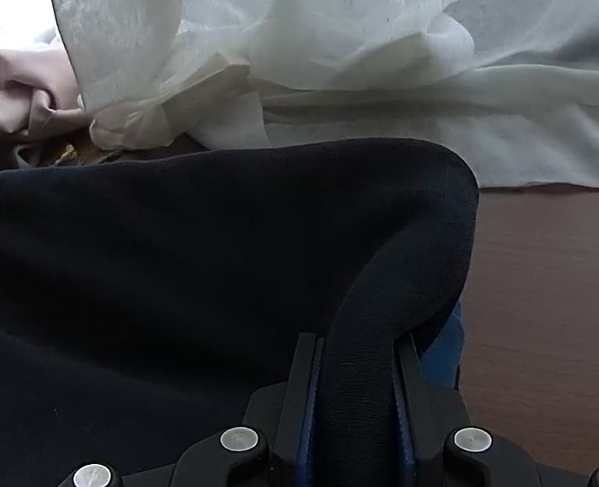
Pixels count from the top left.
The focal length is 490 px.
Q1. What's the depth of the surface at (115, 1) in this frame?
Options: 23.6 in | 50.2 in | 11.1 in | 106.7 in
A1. 11.1 in

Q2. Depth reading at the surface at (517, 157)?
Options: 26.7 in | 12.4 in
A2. 12.4 in

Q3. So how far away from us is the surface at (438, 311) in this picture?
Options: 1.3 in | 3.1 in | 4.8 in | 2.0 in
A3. 4.8 in

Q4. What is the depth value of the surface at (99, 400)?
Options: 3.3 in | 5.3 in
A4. 5.3 in

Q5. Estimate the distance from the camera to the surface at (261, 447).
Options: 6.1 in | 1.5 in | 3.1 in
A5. 3.1 in

